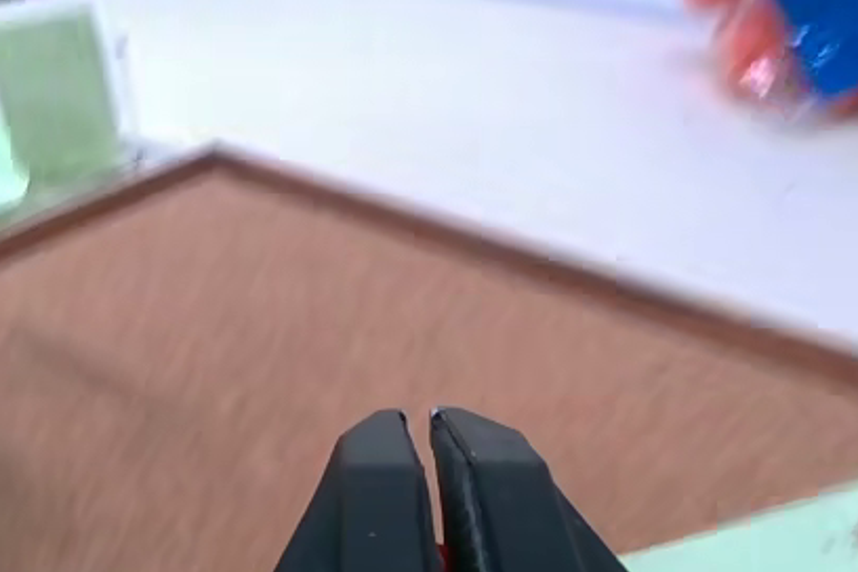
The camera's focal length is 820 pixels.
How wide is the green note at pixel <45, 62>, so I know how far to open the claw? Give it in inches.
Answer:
1.8
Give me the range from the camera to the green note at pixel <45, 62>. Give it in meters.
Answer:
0.338
